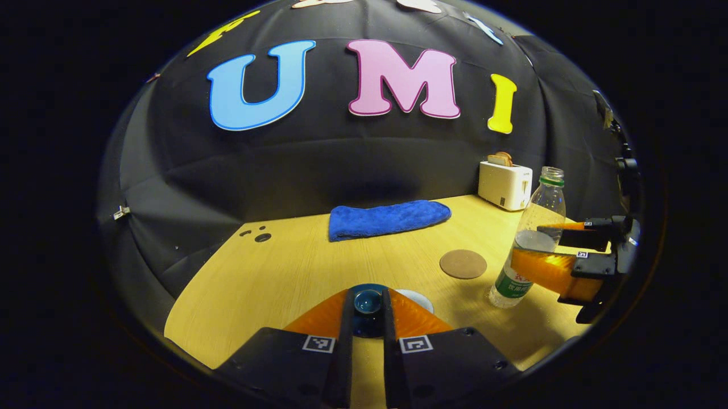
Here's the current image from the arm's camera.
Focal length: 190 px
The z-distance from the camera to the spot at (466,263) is 11.6 in.
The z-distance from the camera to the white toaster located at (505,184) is 18.0 in.
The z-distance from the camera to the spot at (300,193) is 20.6 in.
